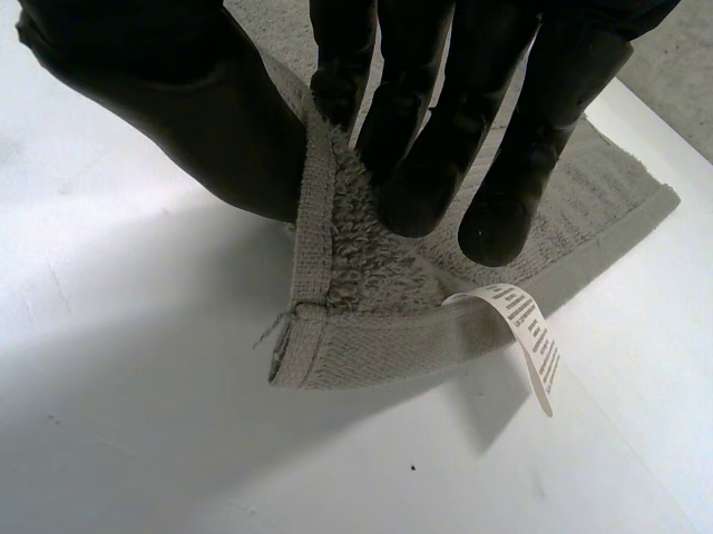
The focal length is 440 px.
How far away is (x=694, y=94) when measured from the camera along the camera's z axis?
0.55 m

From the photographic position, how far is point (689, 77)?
551 mm

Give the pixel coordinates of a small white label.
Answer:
[529,333]

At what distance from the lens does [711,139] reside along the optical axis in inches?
21.65

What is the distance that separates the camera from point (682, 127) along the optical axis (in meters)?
0.57

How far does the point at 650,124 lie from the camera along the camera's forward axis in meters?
0.54

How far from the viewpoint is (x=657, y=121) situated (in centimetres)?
56.2
